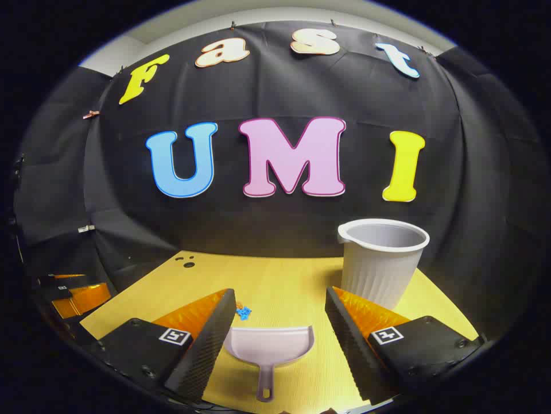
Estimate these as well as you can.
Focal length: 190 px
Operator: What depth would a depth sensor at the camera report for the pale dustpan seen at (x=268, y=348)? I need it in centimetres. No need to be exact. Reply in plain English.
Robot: The scene depth at the pale dustpan seen at (x=268, y=348) is 29cm.
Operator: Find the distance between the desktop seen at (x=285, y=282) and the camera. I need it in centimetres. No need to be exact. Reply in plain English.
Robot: Seen from the camera, the desktop seen at (x=285, y=282) lies at a depth of 60cm.
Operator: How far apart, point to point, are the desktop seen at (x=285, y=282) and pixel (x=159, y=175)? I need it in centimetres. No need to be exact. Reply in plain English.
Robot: The estimated distance from pixel (x=159, y=175) to the desktop seen at (x=285, y=282) is 69cm.
